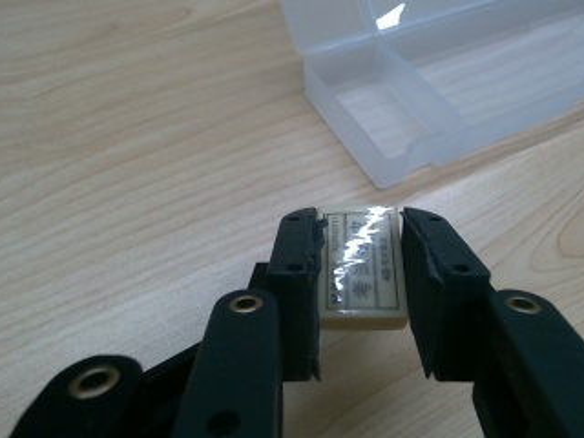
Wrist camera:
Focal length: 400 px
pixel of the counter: [99, 165]
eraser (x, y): [364, 269]
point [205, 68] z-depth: 0.210 meters
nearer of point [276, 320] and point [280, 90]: point [276, 320]
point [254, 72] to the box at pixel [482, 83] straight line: 0.120 meters
